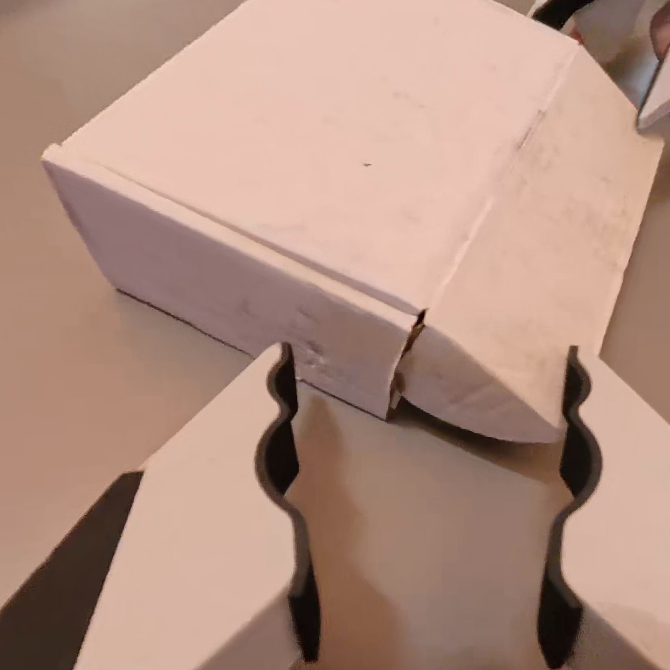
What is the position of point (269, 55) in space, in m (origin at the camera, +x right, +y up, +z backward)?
(-0.016, 0.084, -0.185)

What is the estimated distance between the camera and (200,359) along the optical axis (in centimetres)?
18.8

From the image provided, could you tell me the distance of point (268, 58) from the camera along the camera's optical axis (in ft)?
0.604

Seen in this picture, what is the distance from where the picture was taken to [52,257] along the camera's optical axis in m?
0.210

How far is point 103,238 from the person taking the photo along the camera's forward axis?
6.91 inches

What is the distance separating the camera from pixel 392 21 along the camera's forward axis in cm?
19.9

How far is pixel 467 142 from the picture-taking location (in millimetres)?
168

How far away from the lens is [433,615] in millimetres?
142

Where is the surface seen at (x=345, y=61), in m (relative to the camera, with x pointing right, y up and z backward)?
(0.007, 0.084, -0.185)

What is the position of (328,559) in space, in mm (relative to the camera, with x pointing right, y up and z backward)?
(0, -66, -151)

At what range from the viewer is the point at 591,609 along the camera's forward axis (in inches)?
2.35

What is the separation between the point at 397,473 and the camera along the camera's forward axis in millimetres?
166
